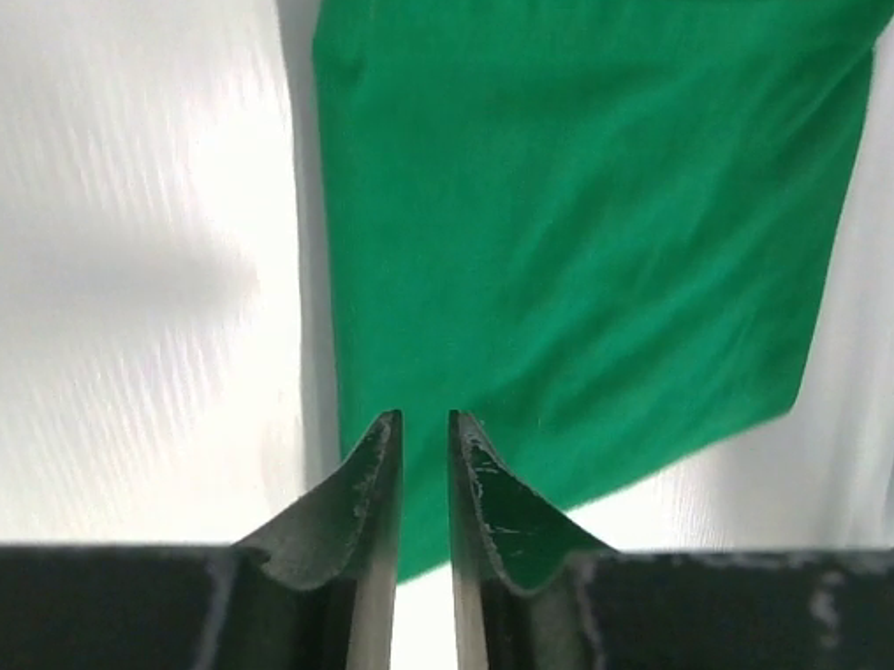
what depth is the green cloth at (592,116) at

203 mm

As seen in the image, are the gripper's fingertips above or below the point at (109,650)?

above

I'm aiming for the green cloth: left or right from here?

right

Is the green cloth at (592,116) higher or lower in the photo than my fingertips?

higher

